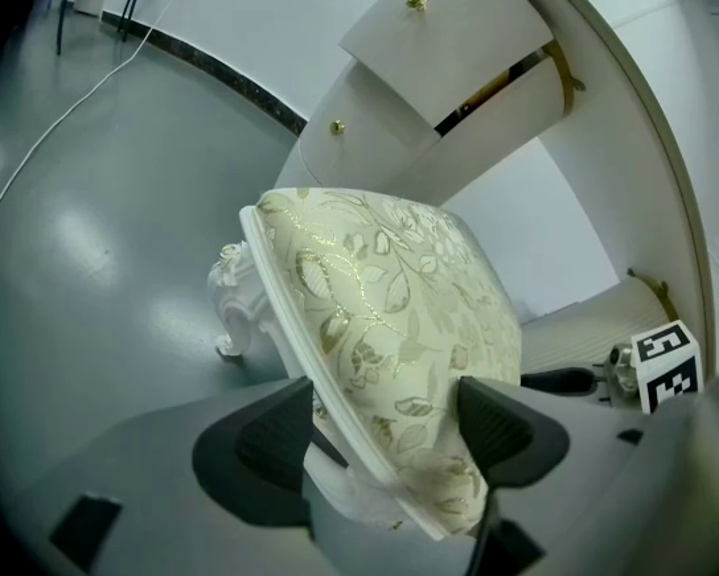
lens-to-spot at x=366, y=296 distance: 3.3 in
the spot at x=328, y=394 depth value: 3.0 in
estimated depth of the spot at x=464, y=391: 3.0 in
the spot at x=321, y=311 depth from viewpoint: 3.1 in
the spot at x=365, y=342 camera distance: 3.0 in
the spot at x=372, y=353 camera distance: 3.0 in
